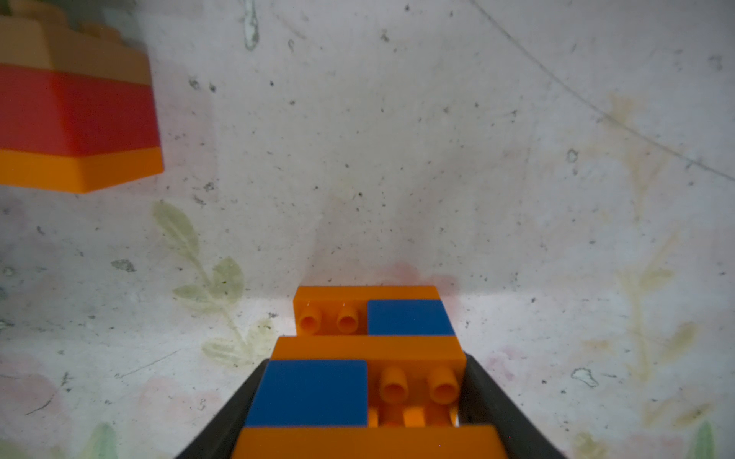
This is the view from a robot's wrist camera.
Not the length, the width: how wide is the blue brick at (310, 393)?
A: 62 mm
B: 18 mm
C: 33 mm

B

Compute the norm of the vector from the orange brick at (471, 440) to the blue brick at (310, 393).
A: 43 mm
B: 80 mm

A

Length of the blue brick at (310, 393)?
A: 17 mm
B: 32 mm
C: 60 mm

B

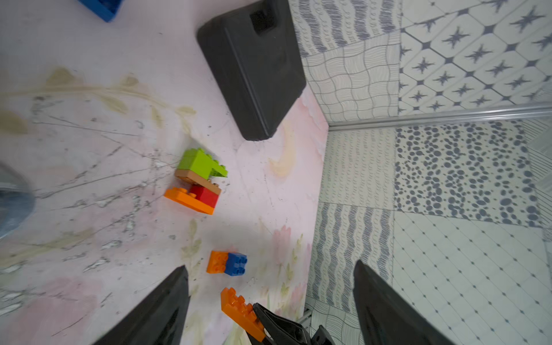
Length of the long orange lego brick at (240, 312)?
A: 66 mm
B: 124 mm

A

